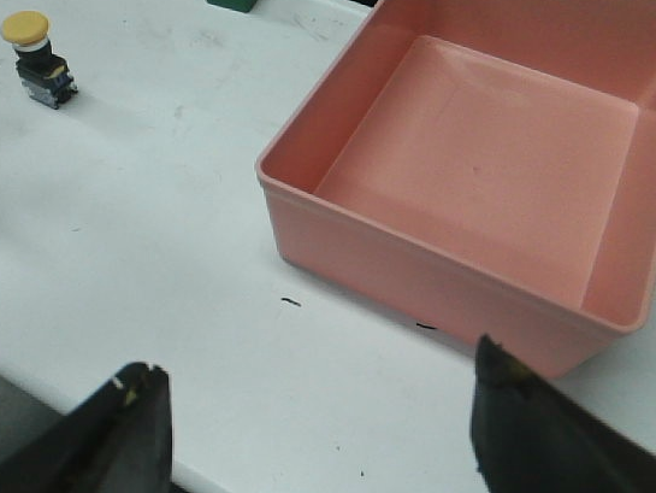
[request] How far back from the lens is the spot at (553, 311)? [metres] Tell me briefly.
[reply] The spot at (553, 311) lies at roughly 0.333 m from the camera.
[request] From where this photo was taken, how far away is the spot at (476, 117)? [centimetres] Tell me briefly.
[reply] Seen from the camera, the spot at (476, 117) lies at a depth of 53.8 cm.
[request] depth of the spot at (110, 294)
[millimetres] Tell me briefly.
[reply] The spot at (110, 294) has a depth from the camera of 428 mm.
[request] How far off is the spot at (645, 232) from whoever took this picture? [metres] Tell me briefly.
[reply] From the viewpoint of this photo, the spot at (645, 232) is 0.381 m away.
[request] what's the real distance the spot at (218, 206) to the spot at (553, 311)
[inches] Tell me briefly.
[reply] The spot at (218, 206) and the spot at (553, 311) sit about 10.4 in from each other.
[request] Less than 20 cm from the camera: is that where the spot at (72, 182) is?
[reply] No.
